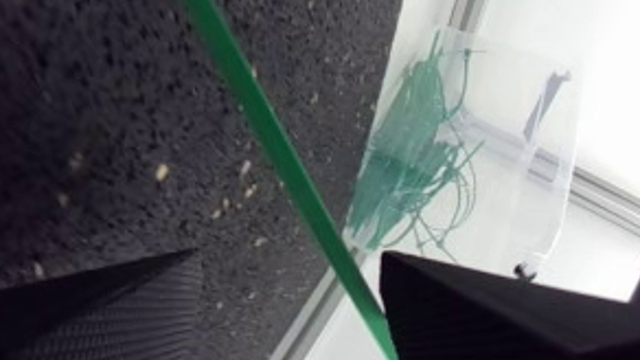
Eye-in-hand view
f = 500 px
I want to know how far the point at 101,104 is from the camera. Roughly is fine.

0.09 m

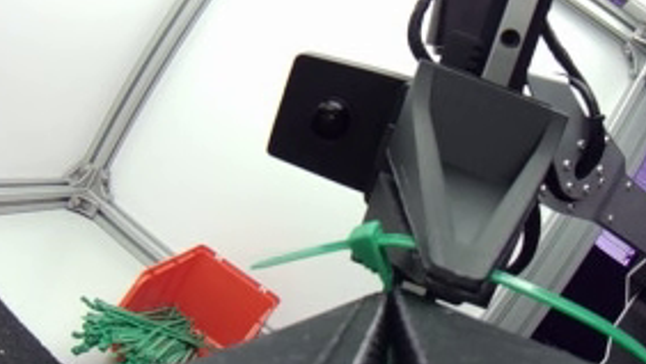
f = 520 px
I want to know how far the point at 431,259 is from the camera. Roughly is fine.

0.09 m

